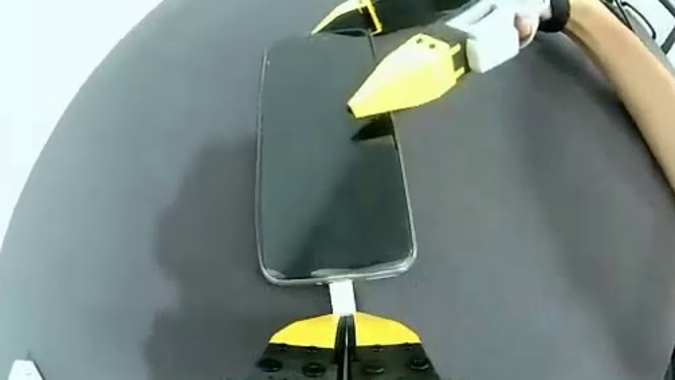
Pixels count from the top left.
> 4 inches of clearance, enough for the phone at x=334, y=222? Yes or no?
Yes
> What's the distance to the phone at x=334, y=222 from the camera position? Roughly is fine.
Roughly 5 inches
